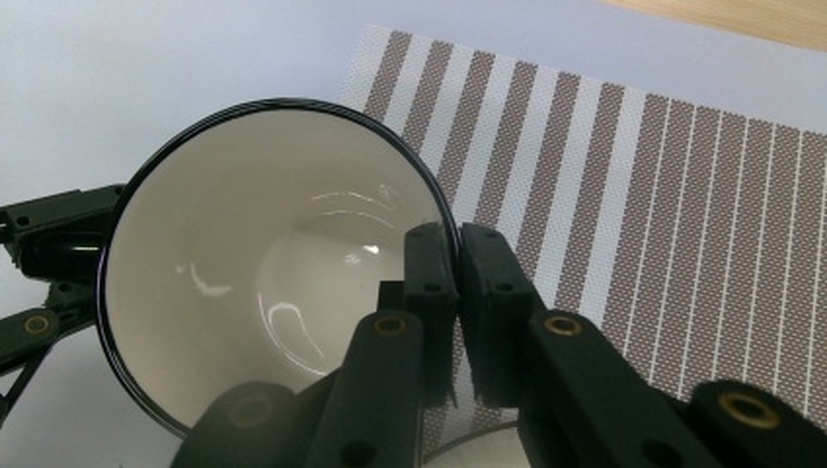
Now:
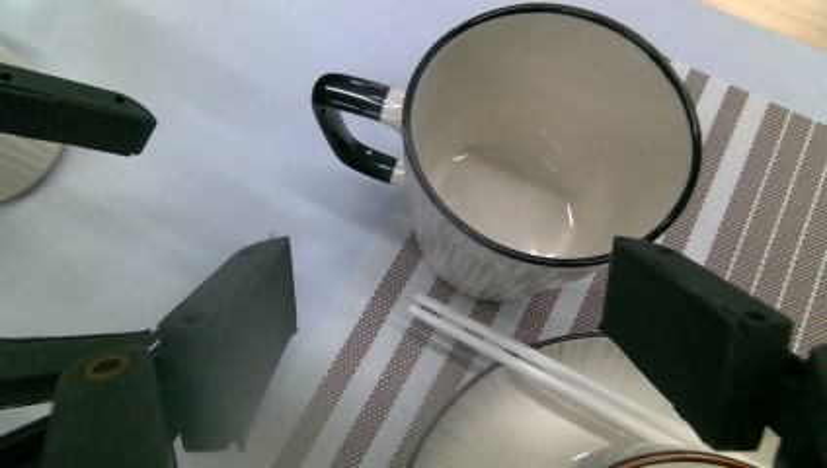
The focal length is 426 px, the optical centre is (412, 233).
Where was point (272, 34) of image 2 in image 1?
[89, 132]
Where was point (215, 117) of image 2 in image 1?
hidden
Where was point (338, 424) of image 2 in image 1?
out of view
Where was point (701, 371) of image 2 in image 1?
on the gripper
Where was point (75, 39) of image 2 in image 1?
out of view
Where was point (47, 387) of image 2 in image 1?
on the gripper
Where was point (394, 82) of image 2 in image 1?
hidden
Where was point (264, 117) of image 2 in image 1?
hidden
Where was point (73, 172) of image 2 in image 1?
out of view
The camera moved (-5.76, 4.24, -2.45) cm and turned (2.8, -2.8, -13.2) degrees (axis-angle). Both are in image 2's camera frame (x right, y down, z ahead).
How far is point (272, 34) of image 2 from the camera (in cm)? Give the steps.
Match in image 1: (89, 132)
Lens distortion: small
Without the rotation = (89, 132) rotated by (-2.8, 2.8, 13.2) degrees = (152, 91)
Shift in x = 152 - 272 = -120 px
Pixels from centre = 152 - 412 = -260 px
Depth = (focal length · move right - pixels from centre · move ahead) / shift = (426 · (-5.76) - (-260) · (-2.45)) / (-120) = (-2453.76 - 637) / (-120) = -3090.76 / (-120) = 25.8 cm
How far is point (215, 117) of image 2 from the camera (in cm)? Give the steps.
Match in image 1: hidden, so can't triangulate
Depth by eye ≈ 23.9 cm
